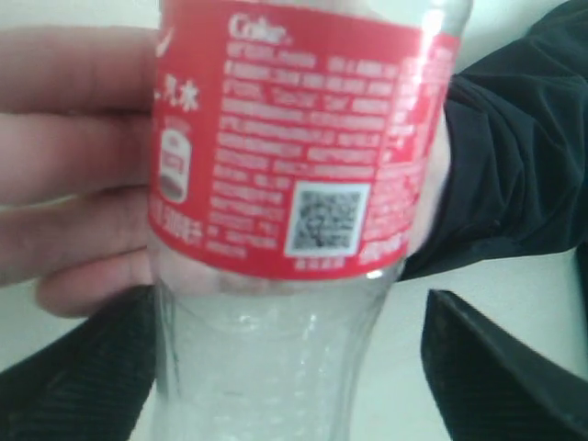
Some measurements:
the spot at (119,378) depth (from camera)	9.4 centimetres
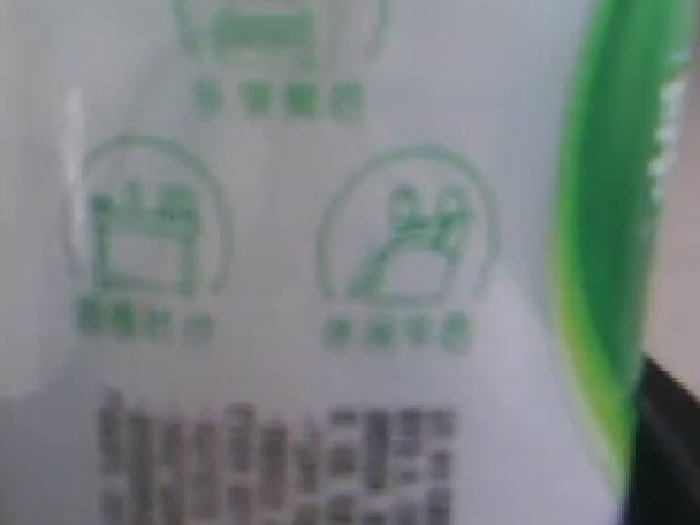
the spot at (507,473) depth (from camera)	8.2 centimetres
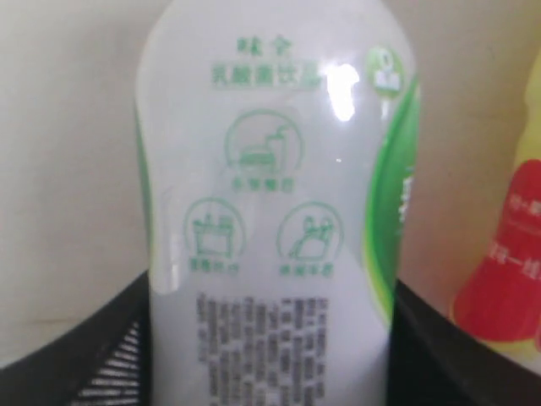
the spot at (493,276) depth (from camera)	10.2 centimetres
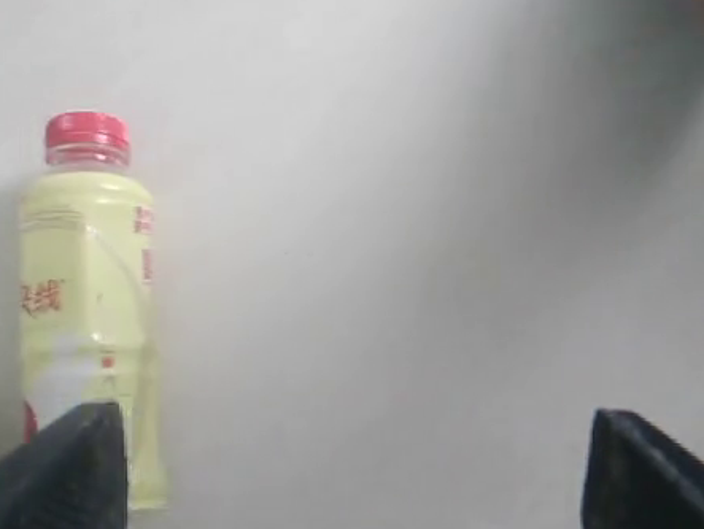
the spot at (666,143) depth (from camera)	48.4 centimetres
